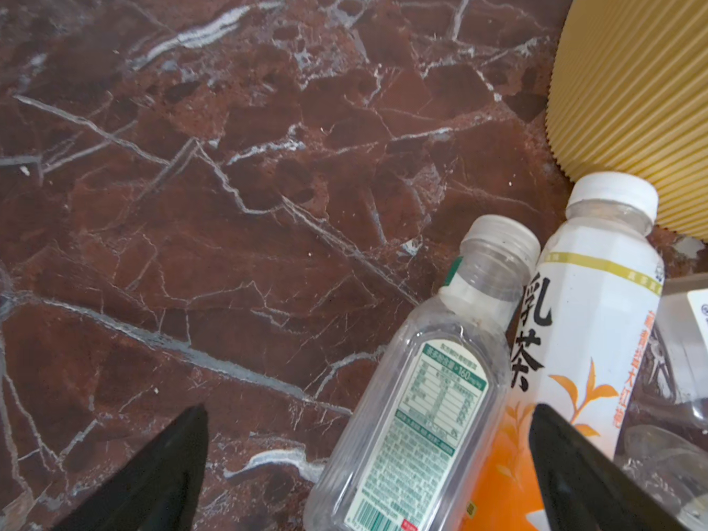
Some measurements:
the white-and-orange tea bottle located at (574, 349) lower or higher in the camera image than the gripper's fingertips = Higher.
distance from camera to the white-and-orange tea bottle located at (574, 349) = 16cm.
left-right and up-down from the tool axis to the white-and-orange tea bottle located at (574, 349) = Right 9cm and down 3cm.
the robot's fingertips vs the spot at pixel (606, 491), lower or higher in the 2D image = Higher.
